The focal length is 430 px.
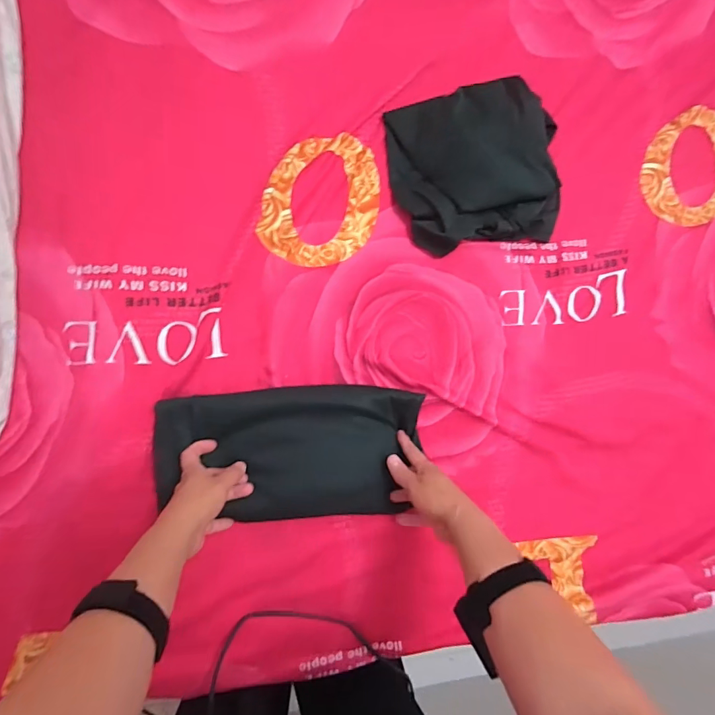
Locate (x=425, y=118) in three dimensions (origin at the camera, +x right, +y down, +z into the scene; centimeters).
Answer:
(9.2, -32.2, 58.5)

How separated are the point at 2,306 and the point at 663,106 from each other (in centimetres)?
92.5

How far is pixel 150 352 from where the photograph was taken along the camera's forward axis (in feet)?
1.766

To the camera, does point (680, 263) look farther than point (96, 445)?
Yes

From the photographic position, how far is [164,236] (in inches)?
22.02

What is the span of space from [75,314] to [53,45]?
0.326m

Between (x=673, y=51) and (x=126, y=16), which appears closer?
(x=126, y=16)

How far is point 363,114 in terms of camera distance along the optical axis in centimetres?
59.7

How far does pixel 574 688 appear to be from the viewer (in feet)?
0.963

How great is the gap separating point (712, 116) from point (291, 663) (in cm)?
100.2

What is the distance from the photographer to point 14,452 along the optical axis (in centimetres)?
50.7

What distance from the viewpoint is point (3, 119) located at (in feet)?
1.612

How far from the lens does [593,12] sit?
646 millimetres

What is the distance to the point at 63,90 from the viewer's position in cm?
53.3

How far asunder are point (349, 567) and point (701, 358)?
1.972ft

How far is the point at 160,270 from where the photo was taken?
0.546m

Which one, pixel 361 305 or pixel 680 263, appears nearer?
pixel 361 305

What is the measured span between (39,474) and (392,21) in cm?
74.1

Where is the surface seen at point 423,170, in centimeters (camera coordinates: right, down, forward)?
(8.9, -25.3, 58.8)

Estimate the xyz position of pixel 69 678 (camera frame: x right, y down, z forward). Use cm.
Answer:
(-18.1, 20.2, 27.3)

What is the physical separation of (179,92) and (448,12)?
1.284 ft
